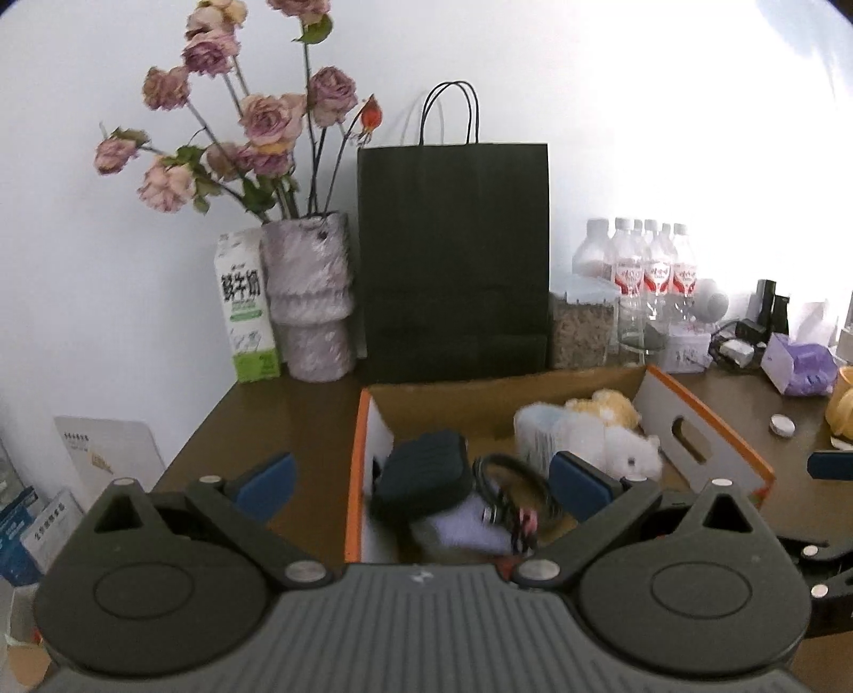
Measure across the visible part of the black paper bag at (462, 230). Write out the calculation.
Real size ≈ 24.9 cm
Endpoints: (359, 234), (549, 228)
Apparent size = √((549 - 359)² + (234 - 228)²) = 190 px
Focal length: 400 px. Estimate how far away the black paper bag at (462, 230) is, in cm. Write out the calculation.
Distance from the camera = focal length × real size / apparent size = 400 × 24.9 / 190 = 52.4 cm
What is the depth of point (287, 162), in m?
0.405
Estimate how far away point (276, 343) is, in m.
0.600
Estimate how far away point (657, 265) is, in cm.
57.2
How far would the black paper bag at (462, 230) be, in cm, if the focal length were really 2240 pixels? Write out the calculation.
Distance from the camera = focal length × real size / apparent size = 2240 × 24.9 / 190 = 293.6 cm
